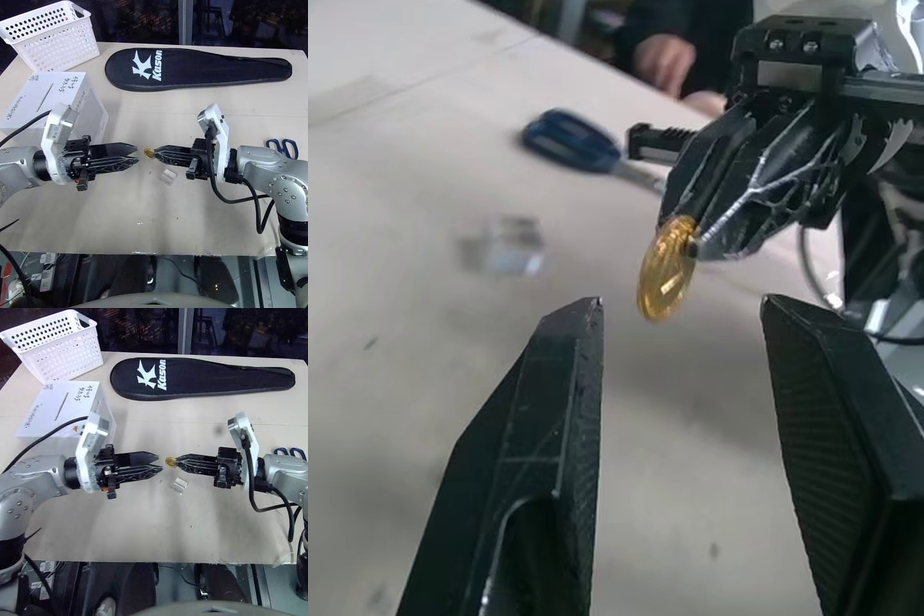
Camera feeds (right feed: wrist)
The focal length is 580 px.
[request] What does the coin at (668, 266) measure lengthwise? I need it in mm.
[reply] approximately 24 mm
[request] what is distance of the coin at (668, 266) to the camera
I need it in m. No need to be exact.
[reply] approximately 0.12 m
